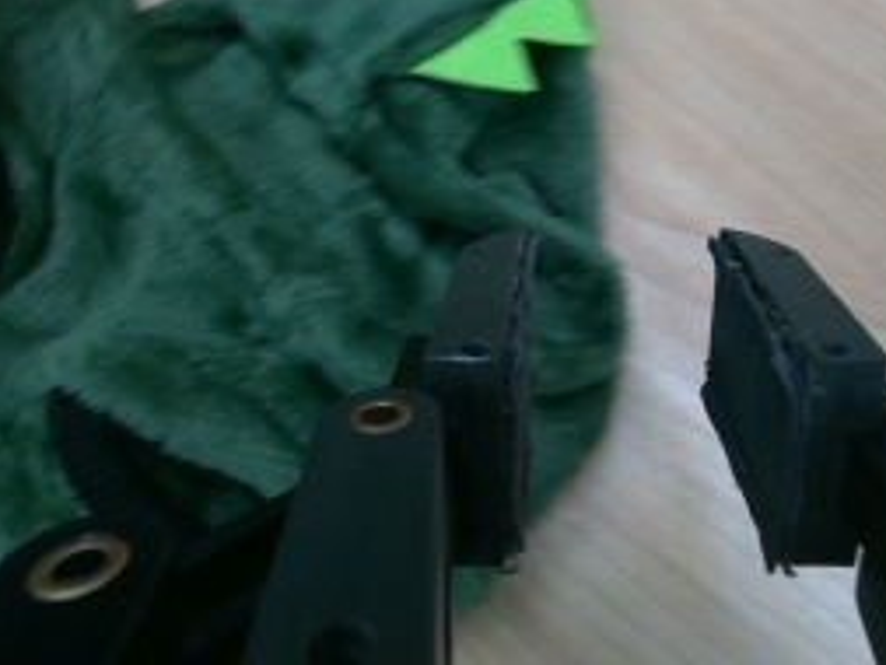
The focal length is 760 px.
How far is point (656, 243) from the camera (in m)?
0.166
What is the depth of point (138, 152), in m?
0.161
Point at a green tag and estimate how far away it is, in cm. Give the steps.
Pixel: (485, 61)
Endpoints: (489, 21), (535, 88)
Size in pixels = √((535 − 489)² + (88 − 21)²) = 81 px
True size ≈ 1.8 cm
Depth = focal length × true size / size in pixels = 760 × 1.8 / 81 = 16.9 cm
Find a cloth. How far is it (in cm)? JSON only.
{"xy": [180, 197], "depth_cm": 15.8}
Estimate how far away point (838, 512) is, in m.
0.074
